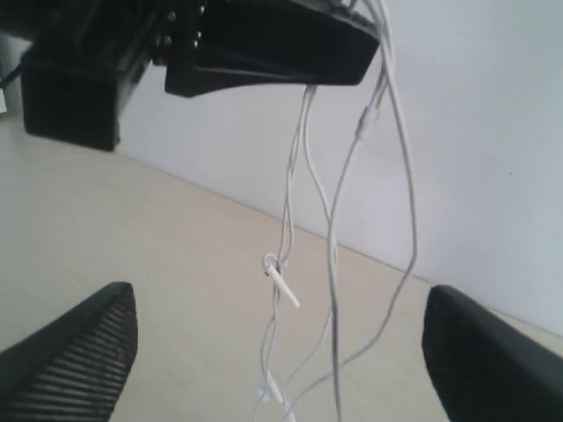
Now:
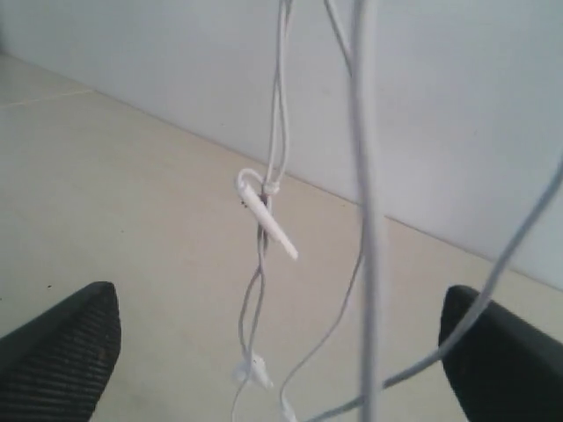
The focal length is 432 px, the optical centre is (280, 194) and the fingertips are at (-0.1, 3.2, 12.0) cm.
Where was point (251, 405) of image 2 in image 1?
[268, 414]
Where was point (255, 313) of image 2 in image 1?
[269, 347]
